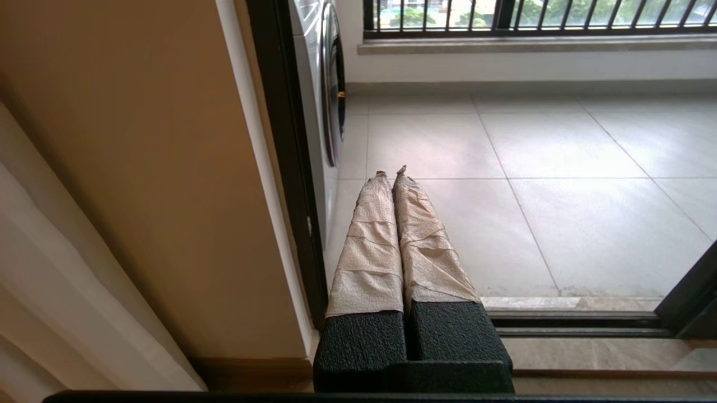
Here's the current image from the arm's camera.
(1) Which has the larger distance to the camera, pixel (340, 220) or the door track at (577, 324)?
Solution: pixel (340, 220)
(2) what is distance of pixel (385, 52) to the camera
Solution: about 6.9 feet
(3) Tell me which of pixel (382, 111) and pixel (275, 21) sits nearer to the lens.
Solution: pixel (275, 21)
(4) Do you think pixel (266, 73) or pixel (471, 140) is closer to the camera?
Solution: pixel (266, 73)
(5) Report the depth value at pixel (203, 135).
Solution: about 1.7 feet
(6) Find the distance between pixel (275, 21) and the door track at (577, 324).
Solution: about 3.6 feet
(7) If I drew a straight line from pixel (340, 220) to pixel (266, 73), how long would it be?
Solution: about 3.1 feet
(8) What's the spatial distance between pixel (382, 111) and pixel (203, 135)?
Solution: about 5.4 feet
